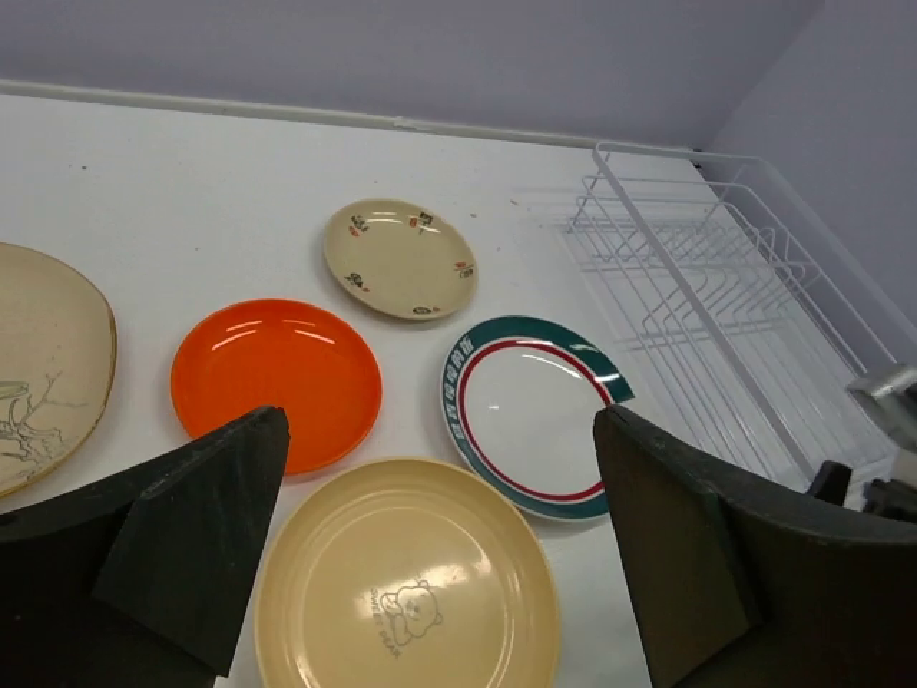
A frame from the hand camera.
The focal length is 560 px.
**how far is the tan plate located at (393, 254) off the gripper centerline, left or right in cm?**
left 6.0

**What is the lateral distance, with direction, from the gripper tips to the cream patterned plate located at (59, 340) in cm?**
left 26.3

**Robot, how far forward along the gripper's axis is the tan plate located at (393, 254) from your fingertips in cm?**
33.5

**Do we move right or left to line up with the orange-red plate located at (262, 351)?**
left

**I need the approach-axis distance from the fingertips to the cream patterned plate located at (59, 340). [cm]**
15.9

